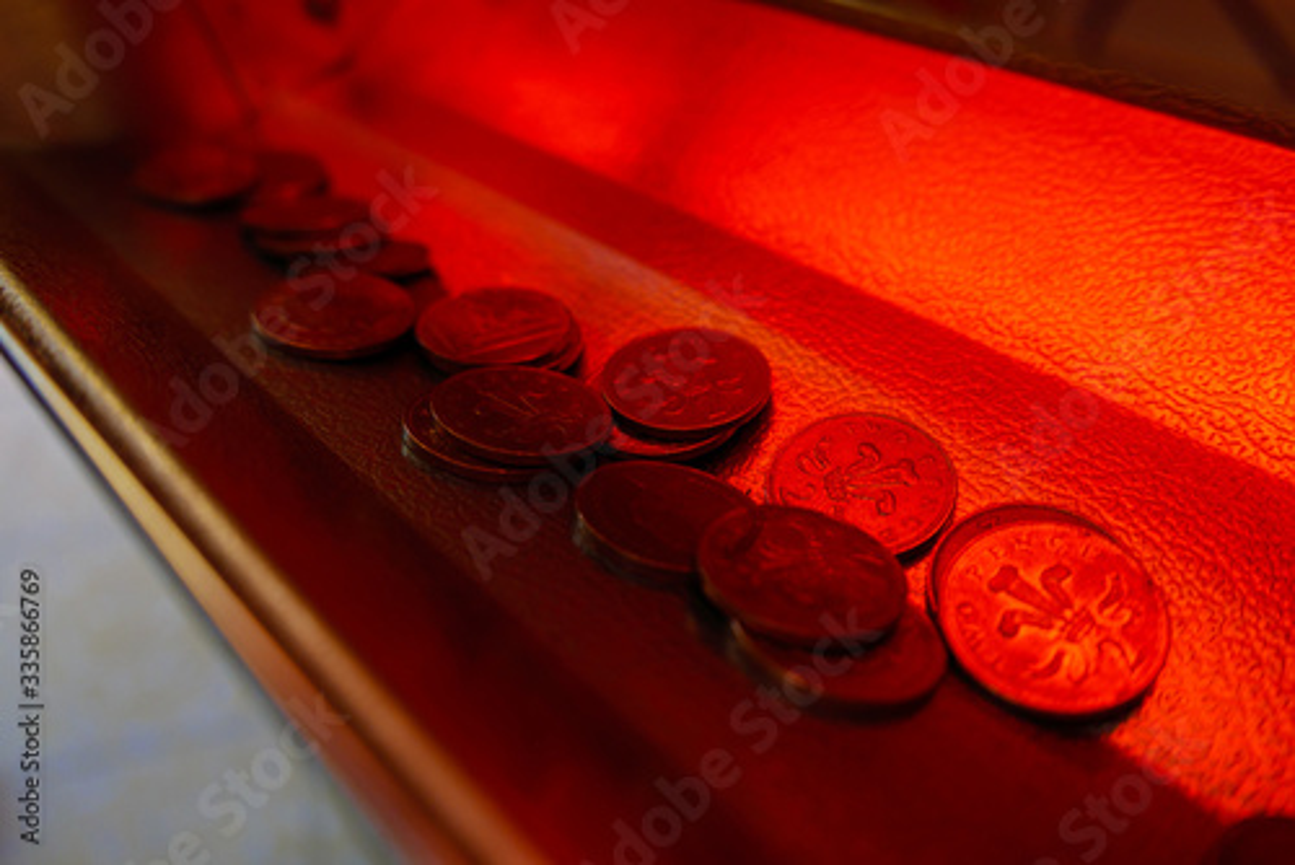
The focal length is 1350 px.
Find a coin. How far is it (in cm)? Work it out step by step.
Position in the image: (1050, 615)
Edges: (936, 555), (1159, 672)
Size in pixels = sqrt((1159 - 936)**2 + (672 - 555)**2) = 252 px
Physical size ~ 2.6 cm
Distance = focal length * physical size / size in pixels = 1350 * 2.6 / 252 = 13.9 cm
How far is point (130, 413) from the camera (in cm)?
15.8
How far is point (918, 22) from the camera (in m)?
0.160
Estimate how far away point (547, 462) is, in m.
0.151
